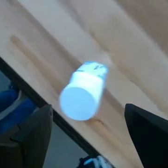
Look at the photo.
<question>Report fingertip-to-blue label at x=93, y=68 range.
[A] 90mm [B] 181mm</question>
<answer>[A]</answer>
